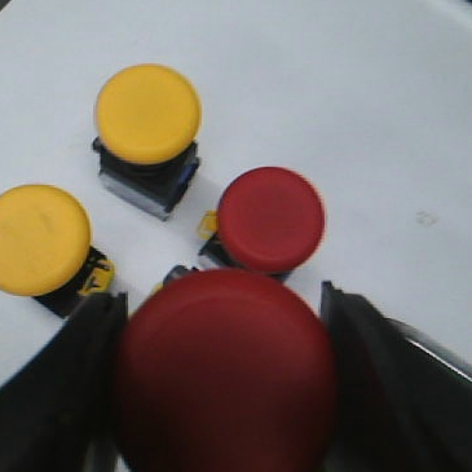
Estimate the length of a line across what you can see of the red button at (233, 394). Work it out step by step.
Real size: about 3.7 cm
Edges: (113, 394), (335, 394)
Size in pixels = 335 - 113 = 222 px
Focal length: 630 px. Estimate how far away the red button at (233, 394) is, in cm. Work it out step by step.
Distance = focal length * real size / size in pixels = 630 * 3.7 / 222 = 10.5 cm
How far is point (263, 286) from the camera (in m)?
0.110
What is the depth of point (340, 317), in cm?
11.3
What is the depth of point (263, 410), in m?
0.101
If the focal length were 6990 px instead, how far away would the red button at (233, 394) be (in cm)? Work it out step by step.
Distance = focal length * real size / size in pixels = 6990 * 3.7 / 222 = 116.5 cm
